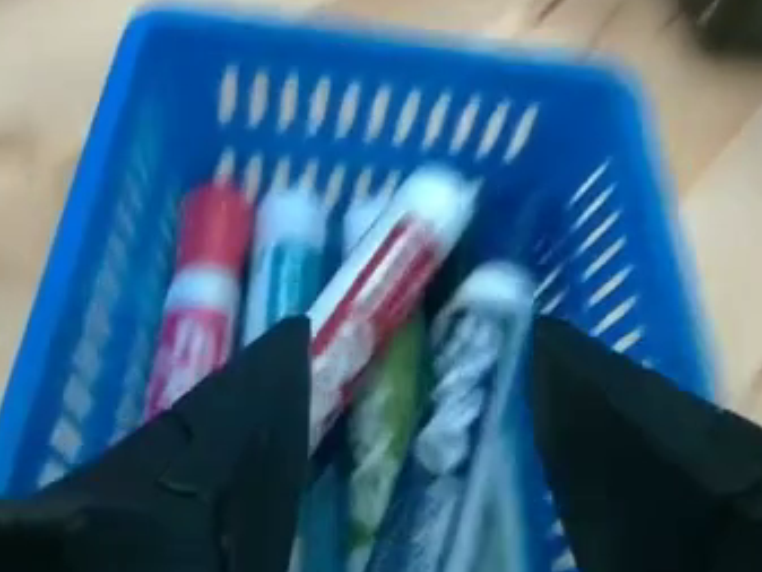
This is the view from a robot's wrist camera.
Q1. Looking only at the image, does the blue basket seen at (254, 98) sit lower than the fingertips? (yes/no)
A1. No.

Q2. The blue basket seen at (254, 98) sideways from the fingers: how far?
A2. 3.5 cm left or so.

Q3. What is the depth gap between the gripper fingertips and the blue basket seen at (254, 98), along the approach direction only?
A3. Close to 7.6 cm.

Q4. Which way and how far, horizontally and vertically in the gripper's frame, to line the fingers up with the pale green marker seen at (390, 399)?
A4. It's 0.4 cm left and 2.7 cm down.

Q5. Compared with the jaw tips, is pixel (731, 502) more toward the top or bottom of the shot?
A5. Pixel (731, 502) is closer to the bottom edge than the jaw tips.

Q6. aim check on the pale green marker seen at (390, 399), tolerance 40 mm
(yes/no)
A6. yes

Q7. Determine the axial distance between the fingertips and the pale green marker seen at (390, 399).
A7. It's 2.9 cm.

